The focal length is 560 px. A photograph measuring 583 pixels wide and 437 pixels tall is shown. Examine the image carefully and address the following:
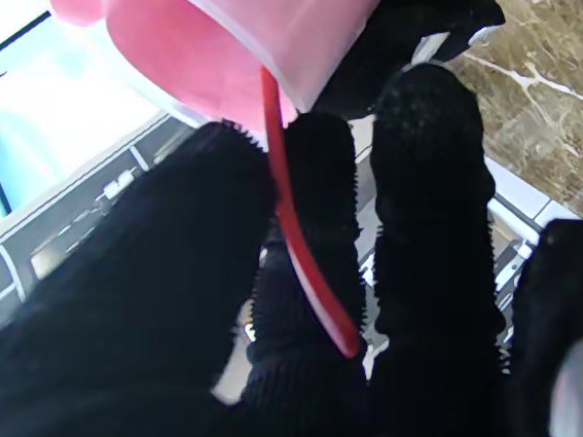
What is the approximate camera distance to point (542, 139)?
16.27 inches

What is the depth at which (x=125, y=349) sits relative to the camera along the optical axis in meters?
0.07

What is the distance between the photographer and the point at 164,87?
13.7 centimetres

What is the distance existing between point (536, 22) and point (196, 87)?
248 mm

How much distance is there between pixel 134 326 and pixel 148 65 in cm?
8.2

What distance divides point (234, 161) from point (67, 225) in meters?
1.03

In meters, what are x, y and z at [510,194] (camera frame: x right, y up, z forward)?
(0.238, 0.025, 0.579)

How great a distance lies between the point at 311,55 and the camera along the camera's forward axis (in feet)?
0.39

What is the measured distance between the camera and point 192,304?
7.4 centimetres

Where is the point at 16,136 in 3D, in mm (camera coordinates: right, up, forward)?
(-1442, 459, 3433)

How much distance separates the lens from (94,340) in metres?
0.07

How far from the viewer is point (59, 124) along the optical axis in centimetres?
335.1

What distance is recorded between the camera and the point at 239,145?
8.8cm

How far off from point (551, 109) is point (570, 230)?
0.34m

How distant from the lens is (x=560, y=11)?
0.913 feet

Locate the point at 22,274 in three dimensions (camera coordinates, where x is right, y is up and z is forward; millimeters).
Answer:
(-420, -86, 1036)

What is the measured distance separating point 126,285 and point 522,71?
0.35 metres
